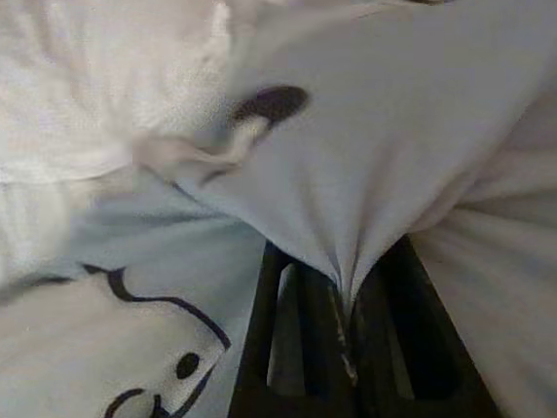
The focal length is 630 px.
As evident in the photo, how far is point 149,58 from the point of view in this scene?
843 mm

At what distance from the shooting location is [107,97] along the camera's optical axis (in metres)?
0.887

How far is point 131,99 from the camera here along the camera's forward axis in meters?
0.865

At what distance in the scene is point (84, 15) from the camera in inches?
36.23

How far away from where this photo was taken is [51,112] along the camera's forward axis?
91.6 cm

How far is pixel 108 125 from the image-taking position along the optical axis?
2.938 ft

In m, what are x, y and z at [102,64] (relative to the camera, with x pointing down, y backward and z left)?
(-0.196, -0.883, 0.240)

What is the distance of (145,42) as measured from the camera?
852 millimetres

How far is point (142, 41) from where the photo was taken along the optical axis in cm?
85.6

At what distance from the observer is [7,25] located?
96.0 cm

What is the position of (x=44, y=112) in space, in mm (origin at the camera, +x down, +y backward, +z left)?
(-137, -919, 334)
